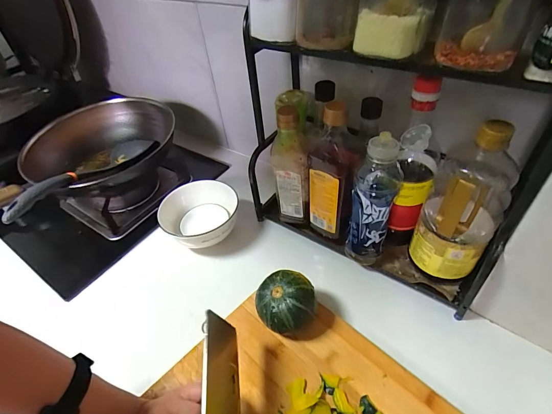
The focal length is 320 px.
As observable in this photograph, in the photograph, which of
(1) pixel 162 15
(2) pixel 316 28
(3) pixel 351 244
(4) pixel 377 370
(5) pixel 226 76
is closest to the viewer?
(2) pixel 316 28

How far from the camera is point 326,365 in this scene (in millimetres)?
447

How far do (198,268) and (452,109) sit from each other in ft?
1.641

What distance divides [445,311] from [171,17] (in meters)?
0.768

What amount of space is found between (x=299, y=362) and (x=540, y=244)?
326 mm

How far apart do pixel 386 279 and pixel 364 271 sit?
3.8cm

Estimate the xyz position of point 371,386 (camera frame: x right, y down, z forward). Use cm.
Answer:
(12.5, 23.5, 42.3)

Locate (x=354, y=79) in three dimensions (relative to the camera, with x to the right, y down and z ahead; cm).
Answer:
(14.2, -22.8, 58.1)

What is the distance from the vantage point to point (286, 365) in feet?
1.473

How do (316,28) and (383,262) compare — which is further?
(383,262)

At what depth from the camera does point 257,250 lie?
623 mm

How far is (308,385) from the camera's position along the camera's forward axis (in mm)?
429

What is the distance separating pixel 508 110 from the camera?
1.410 ft

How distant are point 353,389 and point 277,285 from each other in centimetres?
16.5

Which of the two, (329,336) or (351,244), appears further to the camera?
(351,244)

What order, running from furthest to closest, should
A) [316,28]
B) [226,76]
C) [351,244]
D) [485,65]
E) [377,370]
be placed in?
[226,76] > [351,244] > [377,370] > [316,28] > [485,65]

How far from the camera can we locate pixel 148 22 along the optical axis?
0.738 metres

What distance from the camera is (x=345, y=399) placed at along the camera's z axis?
413mm

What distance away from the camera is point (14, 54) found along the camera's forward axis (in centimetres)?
115.5

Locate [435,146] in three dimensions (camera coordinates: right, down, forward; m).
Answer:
(0.251, -0.095, 0.509)

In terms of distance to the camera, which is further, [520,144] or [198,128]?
[198,128]

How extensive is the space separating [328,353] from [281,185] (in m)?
0.274

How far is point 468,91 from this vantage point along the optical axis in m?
0.446
